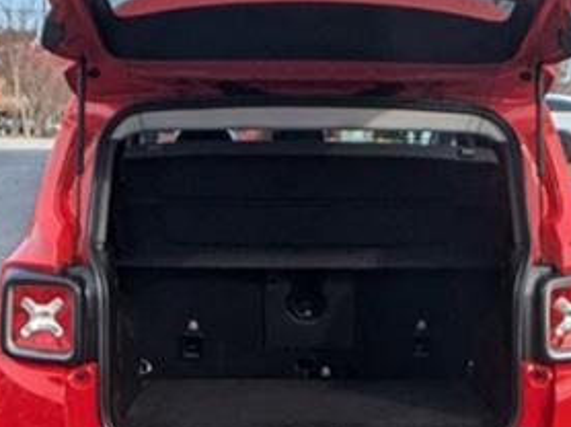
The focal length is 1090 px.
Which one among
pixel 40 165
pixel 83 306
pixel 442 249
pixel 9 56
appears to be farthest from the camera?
pixel 9 56

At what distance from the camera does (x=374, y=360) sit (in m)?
3.69

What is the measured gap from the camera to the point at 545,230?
2.91 meters

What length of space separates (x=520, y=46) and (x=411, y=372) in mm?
1179

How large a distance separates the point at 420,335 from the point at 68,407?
1352mm

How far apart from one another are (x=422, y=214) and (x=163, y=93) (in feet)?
3.26

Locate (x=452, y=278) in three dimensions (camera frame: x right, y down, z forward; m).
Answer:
(0.55, 0.21, 3.54)

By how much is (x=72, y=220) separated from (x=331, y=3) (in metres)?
0.93

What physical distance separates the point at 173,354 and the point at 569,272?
55.7 inches

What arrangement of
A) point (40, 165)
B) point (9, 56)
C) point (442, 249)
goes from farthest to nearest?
point (9, 56) > point (40, 165) > point (442, 249)

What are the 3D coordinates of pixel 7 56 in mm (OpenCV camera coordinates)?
(-16121, -9118, 65058)

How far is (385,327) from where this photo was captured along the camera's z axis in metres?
3.69

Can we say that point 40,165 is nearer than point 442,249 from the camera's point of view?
No

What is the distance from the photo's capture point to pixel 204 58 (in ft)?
10.7

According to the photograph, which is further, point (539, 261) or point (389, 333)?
point (389, 333)

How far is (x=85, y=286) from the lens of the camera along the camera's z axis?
2.79 meters

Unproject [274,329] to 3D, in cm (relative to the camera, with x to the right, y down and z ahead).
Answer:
(-4, 39, 367)

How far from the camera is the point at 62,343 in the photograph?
277 cm

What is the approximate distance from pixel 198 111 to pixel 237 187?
586 millimetres

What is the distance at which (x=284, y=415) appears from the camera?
3203 millimetres

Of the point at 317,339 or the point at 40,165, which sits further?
the point at 40,165

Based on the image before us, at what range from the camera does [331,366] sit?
371cm

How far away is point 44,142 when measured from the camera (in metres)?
47.9
